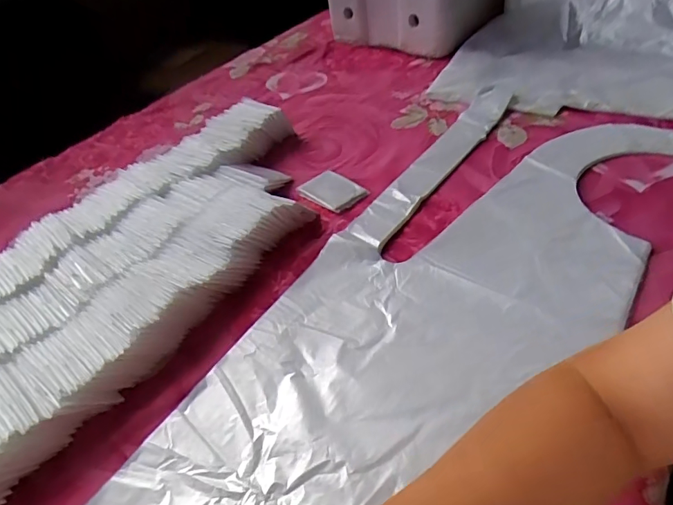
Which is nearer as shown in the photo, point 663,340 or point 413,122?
point 663,340

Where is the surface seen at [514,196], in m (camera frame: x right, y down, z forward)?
(0.226, -0.071, 0.586)

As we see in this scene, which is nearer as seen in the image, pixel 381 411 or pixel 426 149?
pixel 381 411

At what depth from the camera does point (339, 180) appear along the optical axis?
2.114ft

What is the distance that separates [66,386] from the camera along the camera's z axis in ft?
1.327

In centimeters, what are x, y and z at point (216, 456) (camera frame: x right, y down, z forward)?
(-10.0, 17.0, 38.6)

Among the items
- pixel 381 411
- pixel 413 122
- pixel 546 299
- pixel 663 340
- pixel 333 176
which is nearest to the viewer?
pixel 663 340

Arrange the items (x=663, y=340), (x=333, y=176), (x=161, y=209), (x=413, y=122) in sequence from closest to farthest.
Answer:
(x=663, y=340) → (x=161, y=209) → (x=333, y=176) → (x=413, y=122)

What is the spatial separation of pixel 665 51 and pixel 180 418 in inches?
35.62

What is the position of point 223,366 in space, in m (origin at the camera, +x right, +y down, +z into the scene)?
(-0.109, 0.109, 0.443)

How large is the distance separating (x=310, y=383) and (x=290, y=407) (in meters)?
0.030

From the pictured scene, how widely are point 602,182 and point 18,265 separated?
0.715 m

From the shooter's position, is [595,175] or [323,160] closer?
[595,175]

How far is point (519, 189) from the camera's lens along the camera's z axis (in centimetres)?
59.1

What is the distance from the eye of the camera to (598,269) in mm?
485

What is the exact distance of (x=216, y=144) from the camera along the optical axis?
26.29 inches

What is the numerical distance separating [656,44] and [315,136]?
58.7cm

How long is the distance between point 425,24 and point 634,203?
58.6 cm

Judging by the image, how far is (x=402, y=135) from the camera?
28.69 inches

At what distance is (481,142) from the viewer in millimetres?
688

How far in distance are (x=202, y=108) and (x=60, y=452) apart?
62.6 cm

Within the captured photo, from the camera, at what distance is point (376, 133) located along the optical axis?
746 mm

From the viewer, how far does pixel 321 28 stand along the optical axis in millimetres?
1184
